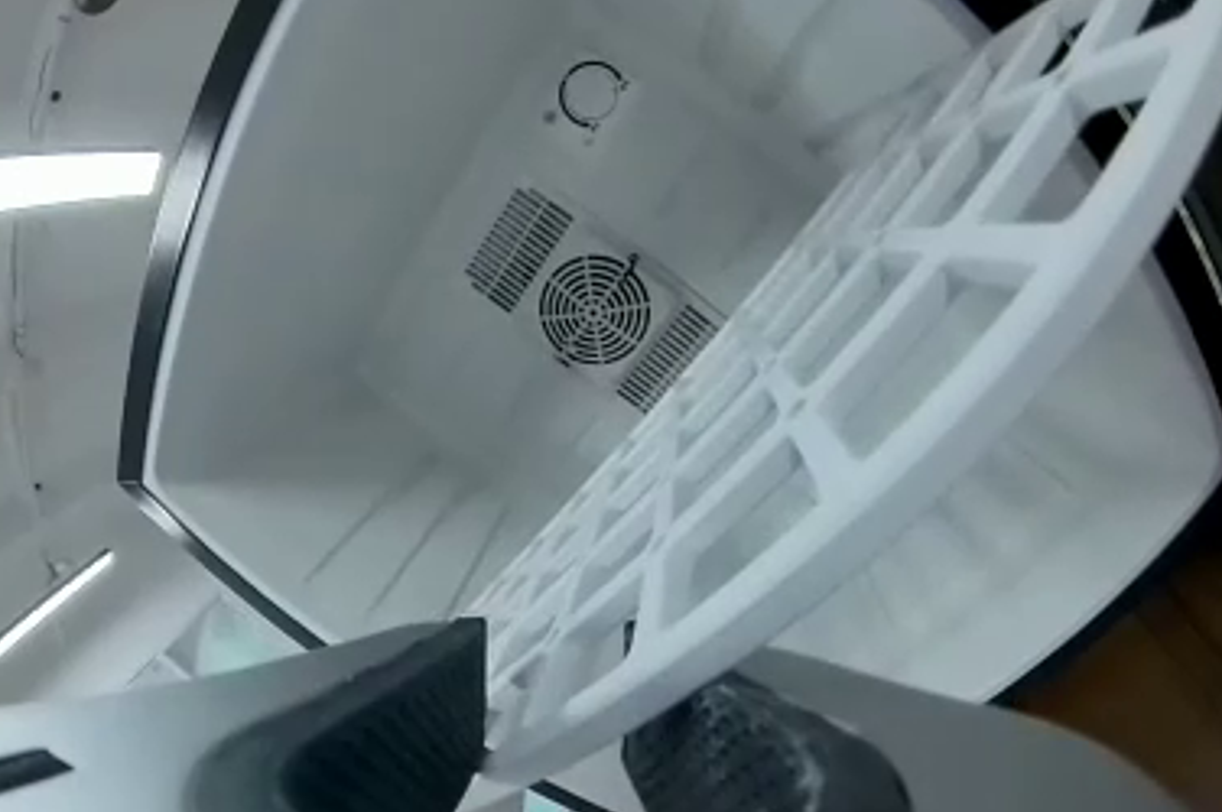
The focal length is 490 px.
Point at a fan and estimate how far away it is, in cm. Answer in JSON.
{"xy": [593, 310], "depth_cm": 34.7}
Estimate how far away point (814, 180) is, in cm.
28.8
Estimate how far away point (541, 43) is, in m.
0.290
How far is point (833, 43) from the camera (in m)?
0.148
